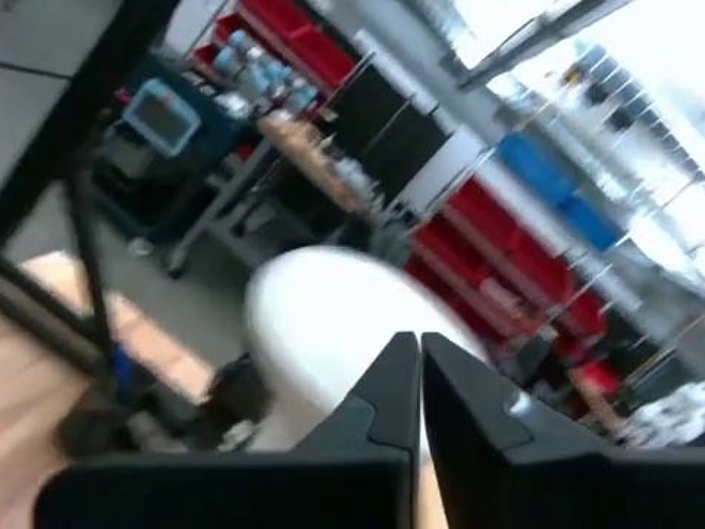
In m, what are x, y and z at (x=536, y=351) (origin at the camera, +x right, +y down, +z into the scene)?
(1.428, 0.676, 3.599)

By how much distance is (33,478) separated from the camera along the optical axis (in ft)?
1.598

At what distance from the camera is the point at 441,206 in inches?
126.50

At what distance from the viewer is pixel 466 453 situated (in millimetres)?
67

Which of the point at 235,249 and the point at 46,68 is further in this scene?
the point at 46,68

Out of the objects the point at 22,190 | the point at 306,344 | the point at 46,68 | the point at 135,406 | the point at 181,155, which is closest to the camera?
the point at 306,344

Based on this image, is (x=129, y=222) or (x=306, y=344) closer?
(x=306, y=344)

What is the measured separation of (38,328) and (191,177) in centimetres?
184.8

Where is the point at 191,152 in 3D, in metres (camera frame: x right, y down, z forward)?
(-0.775, -0.543, 2.314)

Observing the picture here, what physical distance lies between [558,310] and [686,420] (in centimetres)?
101.5

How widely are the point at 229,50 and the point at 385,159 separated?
5.245ft

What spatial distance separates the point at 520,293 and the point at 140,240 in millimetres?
2494

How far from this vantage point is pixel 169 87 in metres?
2.176

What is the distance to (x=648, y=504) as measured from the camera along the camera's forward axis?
0.034 meters

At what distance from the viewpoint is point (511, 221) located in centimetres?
329.5

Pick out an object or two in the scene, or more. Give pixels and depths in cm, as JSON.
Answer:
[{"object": "lightbulb", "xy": [331, 331], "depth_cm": 14.9}]

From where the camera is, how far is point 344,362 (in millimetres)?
146

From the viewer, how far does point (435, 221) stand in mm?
3265
